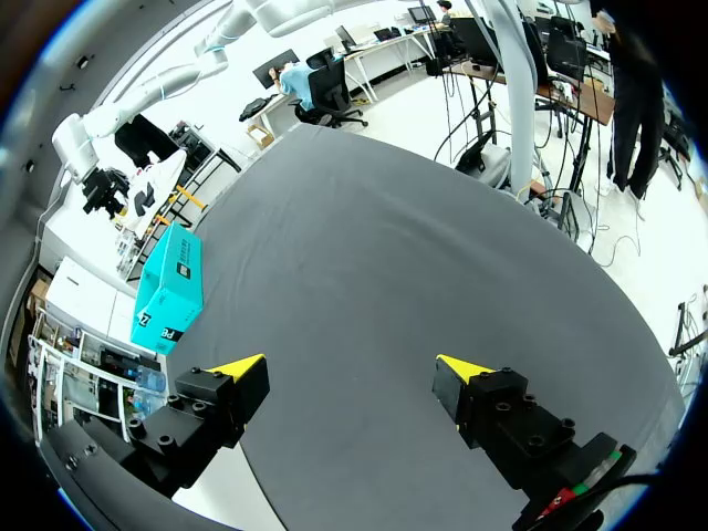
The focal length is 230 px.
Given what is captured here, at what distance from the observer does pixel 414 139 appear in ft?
5.780

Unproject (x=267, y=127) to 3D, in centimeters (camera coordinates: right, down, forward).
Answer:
(-99.0, -167.7, 223.1)

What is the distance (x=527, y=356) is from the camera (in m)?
0.218

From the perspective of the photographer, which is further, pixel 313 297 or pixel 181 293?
pixel 181 293

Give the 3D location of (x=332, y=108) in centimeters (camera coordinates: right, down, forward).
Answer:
(-20.6, -172.0, 204.1)

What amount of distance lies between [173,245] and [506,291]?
35.11 inches

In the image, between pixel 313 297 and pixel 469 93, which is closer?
pixel 313 297

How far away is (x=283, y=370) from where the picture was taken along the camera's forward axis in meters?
0.367

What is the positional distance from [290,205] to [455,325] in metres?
0.502

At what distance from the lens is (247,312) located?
1.564ft

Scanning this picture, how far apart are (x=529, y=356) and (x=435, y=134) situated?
2025mm

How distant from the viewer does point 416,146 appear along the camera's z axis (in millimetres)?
1700

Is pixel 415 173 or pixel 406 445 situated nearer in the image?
pixel 406 445

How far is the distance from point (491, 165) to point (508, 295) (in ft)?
3.072

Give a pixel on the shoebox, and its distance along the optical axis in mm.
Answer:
[166, 293], 478 mm

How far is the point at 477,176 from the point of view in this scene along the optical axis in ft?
2.922

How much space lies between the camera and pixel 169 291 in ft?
1.587

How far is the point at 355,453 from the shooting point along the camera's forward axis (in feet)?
0.828
